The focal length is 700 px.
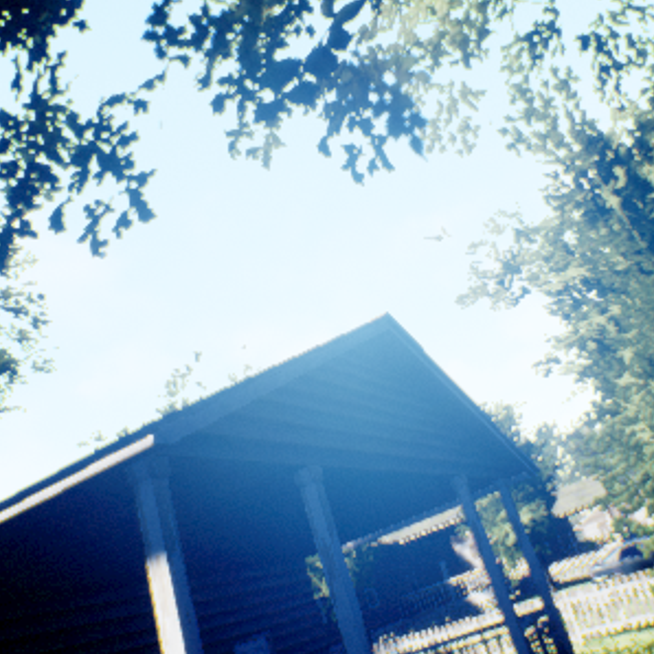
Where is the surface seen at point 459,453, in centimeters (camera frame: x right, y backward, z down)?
(239, -1251, 221)

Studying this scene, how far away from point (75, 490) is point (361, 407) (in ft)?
16.0

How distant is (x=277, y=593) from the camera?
582 inches

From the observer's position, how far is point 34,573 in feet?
27.7

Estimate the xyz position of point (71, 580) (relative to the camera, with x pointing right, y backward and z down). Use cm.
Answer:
(-336, -960, 333)

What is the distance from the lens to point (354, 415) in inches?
369

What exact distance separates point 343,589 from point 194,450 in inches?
92.7

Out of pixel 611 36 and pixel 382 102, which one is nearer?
pixel 382 102

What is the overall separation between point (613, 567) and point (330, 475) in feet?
67.6

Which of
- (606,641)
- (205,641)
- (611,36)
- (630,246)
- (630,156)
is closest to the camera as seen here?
(611,36)

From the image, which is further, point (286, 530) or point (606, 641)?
point (606, 641)

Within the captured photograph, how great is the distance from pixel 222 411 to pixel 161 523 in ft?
3.21

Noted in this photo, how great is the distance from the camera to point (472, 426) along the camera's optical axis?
42.7 ft

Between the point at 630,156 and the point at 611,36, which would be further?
the point at 630,156

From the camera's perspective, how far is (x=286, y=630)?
47.5 feet

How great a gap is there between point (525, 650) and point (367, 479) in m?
4.08

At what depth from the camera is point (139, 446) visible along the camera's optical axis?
5.05m

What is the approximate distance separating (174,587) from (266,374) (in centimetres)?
203

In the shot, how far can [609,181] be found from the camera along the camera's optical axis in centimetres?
654

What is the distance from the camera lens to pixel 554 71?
6.30 meters

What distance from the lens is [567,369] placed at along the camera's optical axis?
22.9 meters

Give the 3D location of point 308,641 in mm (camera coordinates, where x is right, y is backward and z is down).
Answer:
(-345, -14942, 6502)

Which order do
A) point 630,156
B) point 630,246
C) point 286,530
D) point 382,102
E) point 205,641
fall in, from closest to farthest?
point 382,102, point 630,246, point 630,156, point 286,530, point 205,641
